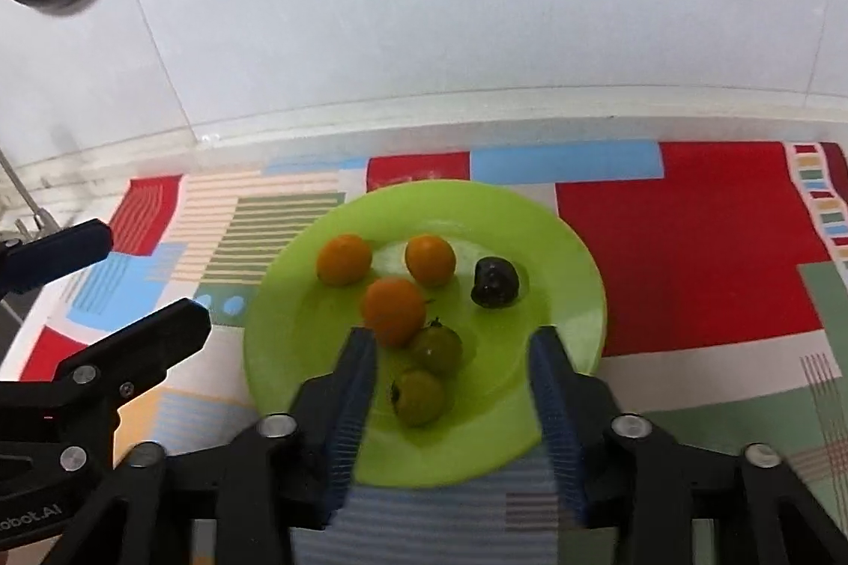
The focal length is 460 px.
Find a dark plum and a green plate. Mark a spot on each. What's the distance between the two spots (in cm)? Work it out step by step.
Dark plum: at (495, 283), depth ≈ 26.0 cm
Green plate: at (565, 270), depth ≈ 27.1 cm
Difference in the image plane ≈ 4.4 cm
Depth difference = 27.1 − 26.0 = 1.1 cm
Straight-line distance = √(difference in the image plane² + depth difference²) = √(4.4² + 1.1²) = 4.5 cm
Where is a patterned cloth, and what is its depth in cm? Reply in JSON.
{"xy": [707, 270], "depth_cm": 27.3}
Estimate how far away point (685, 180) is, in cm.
32.8
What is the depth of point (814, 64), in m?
0.296
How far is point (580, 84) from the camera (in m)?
0.345
